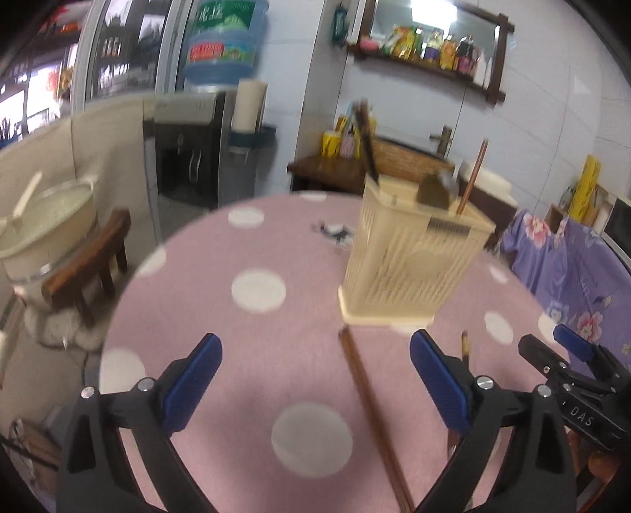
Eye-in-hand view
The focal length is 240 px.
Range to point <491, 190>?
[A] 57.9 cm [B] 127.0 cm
A
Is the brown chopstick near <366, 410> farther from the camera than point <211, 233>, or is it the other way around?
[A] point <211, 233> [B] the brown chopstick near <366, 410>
A
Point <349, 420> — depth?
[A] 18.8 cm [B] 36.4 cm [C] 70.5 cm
A
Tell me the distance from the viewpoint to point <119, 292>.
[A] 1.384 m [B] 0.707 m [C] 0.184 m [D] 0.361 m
D
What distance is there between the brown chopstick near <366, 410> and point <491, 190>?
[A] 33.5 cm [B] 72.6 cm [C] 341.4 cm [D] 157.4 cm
B
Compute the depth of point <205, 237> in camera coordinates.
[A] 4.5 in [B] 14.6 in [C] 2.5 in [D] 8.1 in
B
